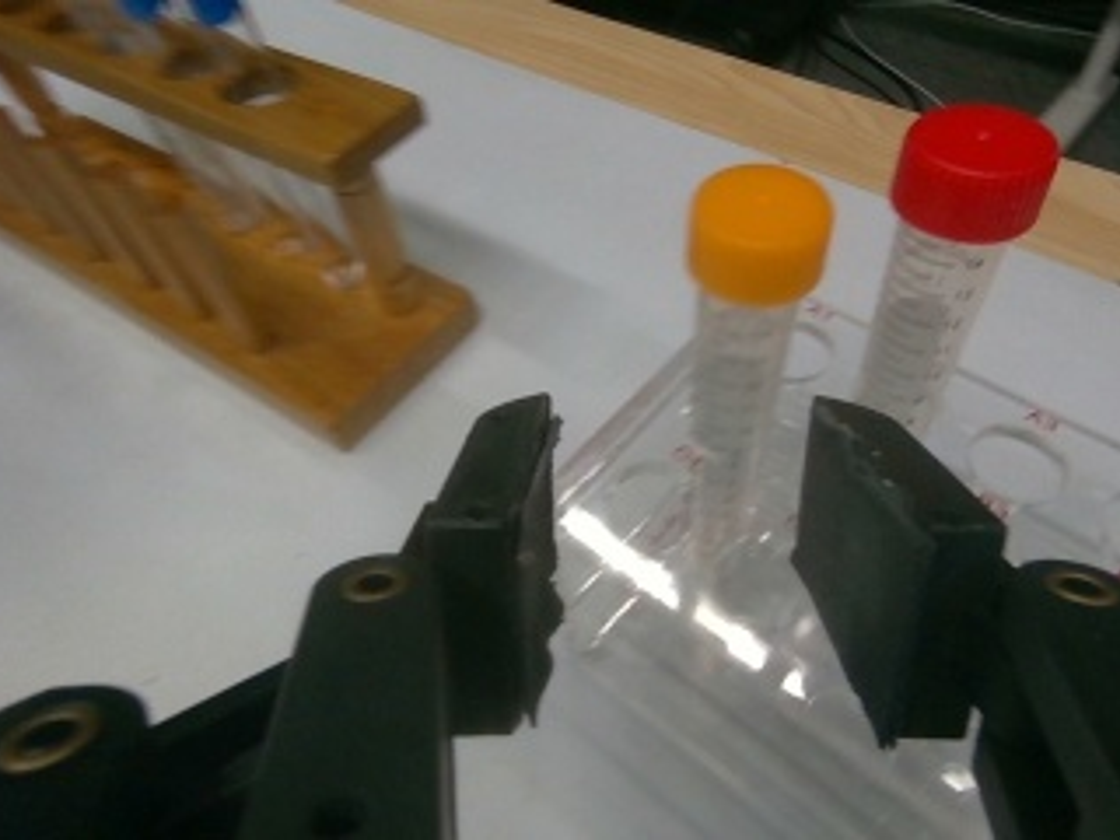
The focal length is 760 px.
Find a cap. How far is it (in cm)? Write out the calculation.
Position in the image: (978, 159)
Edge pixels: (905, 152), (1043, 192)
Span in pixels = √((1043 - 905)² + (192 - 152)²) = 144 px
Physical span ≈ 1.9 cm
Distance from the camera = focal length × physical span / span in pixels = 760 × 1.9 / 144 = 10.0 cm
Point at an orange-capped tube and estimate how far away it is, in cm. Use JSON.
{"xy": [761, 208], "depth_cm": 10.8}
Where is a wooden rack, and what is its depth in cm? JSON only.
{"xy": [292, 299], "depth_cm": 26.0}
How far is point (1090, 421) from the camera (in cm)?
22.8
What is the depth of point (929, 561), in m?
0.071
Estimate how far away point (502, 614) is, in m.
0.074
